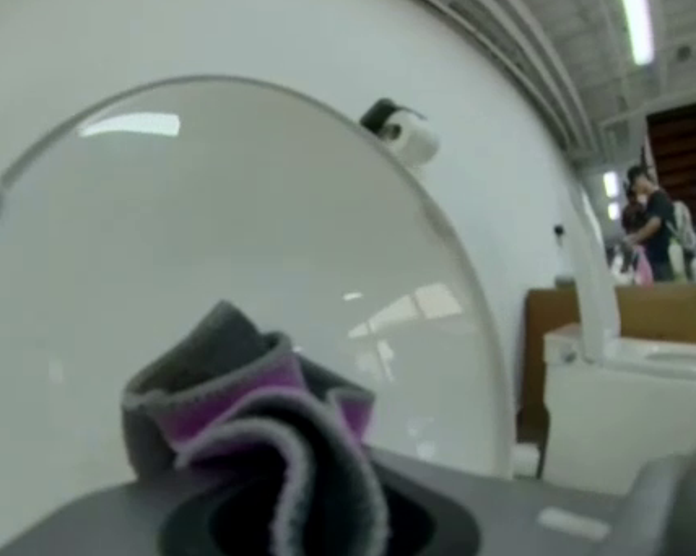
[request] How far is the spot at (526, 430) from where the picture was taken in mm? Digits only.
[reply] 846
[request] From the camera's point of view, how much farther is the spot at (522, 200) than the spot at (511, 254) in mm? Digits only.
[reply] 198
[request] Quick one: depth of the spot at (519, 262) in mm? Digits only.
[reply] 1007
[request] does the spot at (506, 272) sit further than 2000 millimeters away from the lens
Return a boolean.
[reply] false
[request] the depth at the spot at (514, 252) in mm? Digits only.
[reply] 985
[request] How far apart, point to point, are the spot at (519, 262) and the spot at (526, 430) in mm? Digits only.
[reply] 733
